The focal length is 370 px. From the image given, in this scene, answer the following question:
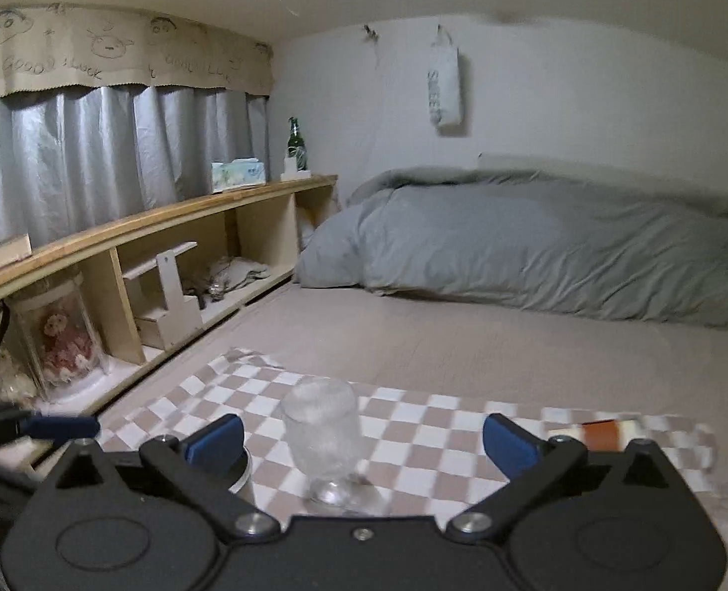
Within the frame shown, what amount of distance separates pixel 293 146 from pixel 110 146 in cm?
75.2

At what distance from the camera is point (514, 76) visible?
1.084 metres

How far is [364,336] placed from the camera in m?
0.839

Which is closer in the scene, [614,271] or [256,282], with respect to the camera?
[614,271]

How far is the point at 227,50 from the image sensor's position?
1.109m

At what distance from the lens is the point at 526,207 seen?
3.421ft

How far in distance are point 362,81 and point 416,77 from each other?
21.6 centimetres

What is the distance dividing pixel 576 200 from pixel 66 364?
142.1 centimetres

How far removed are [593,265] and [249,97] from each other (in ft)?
4.563

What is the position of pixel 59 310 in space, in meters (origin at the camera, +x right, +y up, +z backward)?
(-0.596, -0.015, -0.543)

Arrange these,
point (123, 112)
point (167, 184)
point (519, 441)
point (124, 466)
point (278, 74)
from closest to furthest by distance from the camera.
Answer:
1. point (124, 466)
2. point (519, 441)
3. point (123, 112)
4. point (167, 184)
5. point (278, 74)

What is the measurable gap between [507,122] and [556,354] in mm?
874

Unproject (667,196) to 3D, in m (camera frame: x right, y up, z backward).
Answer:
(1.059, 0.376, -0.945)

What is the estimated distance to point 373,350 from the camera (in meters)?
0.789

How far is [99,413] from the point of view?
0.538m

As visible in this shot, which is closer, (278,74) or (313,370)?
(313,370)

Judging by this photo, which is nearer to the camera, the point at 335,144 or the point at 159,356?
the point at 159,356

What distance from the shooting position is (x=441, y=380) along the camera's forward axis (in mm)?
676

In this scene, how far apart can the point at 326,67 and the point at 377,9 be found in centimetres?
33.8

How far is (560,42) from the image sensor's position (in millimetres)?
967

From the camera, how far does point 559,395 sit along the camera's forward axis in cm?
59.2

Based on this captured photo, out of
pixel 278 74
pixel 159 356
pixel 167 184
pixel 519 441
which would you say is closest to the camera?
pixel 519 441

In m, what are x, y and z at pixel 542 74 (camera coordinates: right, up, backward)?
(0.627, 0.806, -1.042)
